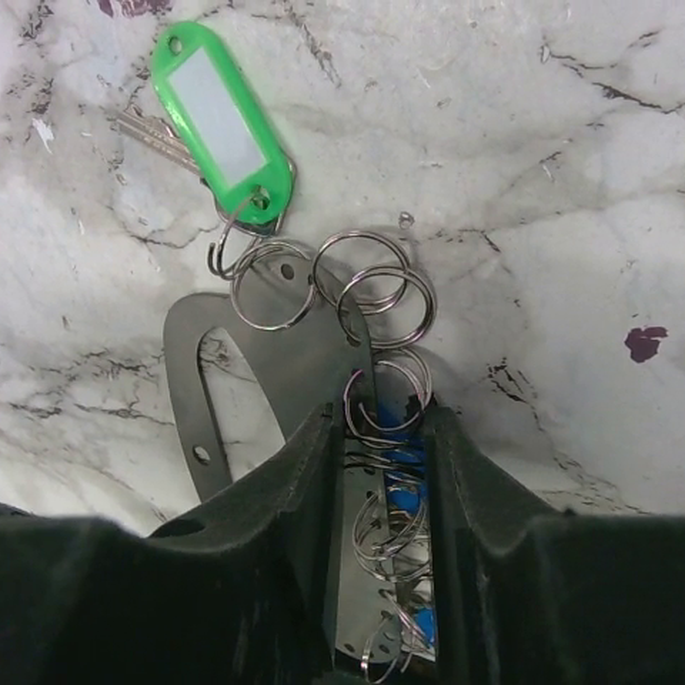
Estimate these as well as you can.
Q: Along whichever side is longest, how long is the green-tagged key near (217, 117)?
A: 49 millimetres
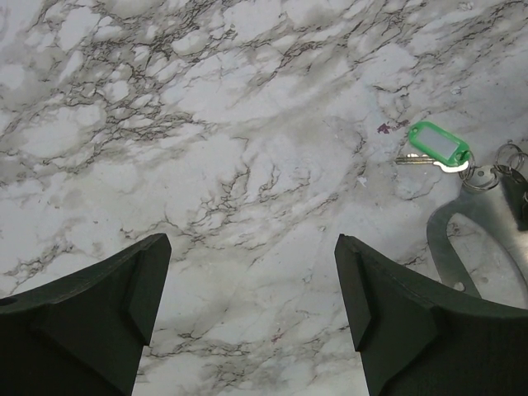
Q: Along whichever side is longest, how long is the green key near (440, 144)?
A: 50 millimetres
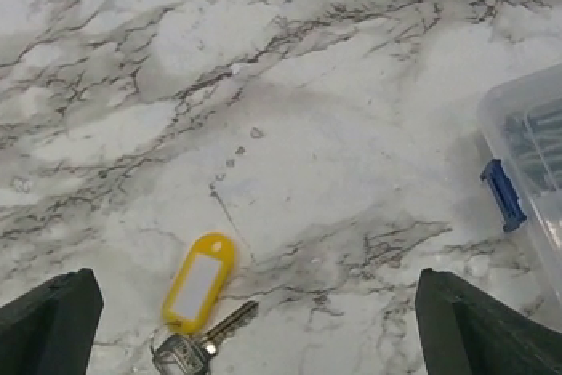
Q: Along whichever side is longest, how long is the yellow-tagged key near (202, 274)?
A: 47 millimetres
